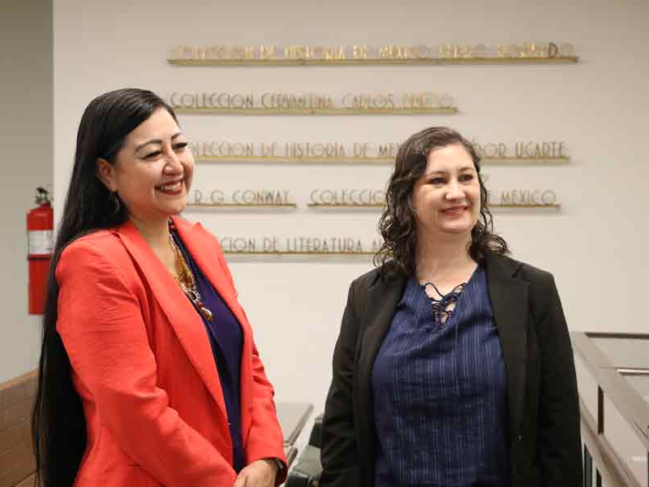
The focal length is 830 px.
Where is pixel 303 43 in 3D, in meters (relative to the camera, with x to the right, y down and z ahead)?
(-0.13, -1.22, 5.05)

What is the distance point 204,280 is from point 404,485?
69 cm

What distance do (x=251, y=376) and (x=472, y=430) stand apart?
54 cm

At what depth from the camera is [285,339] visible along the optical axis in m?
5.15

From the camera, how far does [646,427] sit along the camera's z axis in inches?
74.6

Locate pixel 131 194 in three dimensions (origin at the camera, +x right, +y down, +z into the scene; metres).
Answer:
(-0.43, -0.11, 1.85)

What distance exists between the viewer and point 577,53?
16.1 ft

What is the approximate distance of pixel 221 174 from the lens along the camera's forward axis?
5131 mm

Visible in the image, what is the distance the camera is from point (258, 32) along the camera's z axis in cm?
507

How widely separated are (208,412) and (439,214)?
751 millimetres

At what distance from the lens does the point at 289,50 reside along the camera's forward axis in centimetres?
503

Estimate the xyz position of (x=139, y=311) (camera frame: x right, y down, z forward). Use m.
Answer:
(-0.39, 0.14, 1.75)

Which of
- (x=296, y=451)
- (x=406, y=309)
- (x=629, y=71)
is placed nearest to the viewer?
(x=406, y=309)

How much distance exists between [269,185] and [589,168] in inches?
75.9

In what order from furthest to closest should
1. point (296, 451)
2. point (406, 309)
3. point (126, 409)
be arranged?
1. point (296, 451)
2. point (406, 309)
3. point (126, 409)

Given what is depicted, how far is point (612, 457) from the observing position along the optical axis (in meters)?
2.47

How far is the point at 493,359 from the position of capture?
6.47 feet

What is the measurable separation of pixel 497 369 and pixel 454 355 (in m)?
0.11

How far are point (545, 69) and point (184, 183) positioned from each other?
11.6ft

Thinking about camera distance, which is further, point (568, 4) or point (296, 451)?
point (568, 4)

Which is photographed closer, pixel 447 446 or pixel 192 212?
pixel 447 446

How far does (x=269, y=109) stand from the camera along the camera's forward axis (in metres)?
5.06
